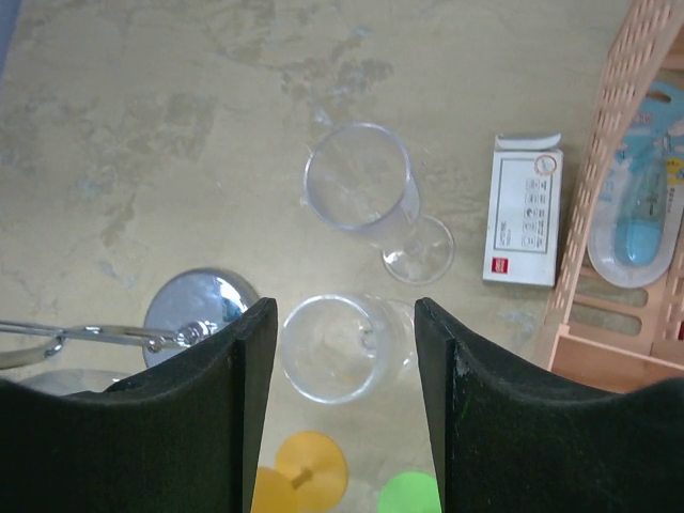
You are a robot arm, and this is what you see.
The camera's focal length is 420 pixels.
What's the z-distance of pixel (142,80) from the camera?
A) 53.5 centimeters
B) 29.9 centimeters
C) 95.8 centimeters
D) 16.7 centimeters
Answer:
A)
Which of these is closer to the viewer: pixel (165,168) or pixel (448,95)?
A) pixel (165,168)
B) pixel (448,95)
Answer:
B)
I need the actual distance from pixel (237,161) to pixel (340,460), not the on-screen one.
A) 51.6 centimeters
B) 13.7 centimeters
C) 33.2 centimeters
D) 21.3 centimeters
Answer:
C)
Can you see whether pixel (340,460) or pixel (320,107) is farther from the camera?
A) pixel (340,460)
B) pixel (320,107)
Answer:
B)
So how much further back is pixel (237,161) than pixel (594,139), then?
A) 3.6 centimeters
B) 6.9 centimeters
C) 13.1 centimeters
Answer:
C)
